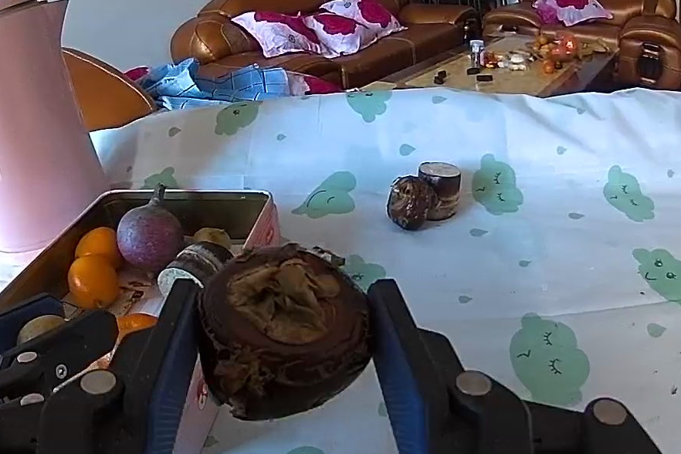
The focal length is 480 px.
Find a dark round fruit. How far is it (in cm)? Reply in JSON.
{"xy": [282, 318], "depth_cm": 9.9}
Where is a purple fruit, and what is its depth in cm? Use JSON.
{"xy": [149, 231], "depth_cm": 31.8}
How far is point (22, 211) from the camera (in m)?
0.370
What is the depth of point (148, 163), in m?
0.482
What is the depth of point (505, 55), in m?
1.861
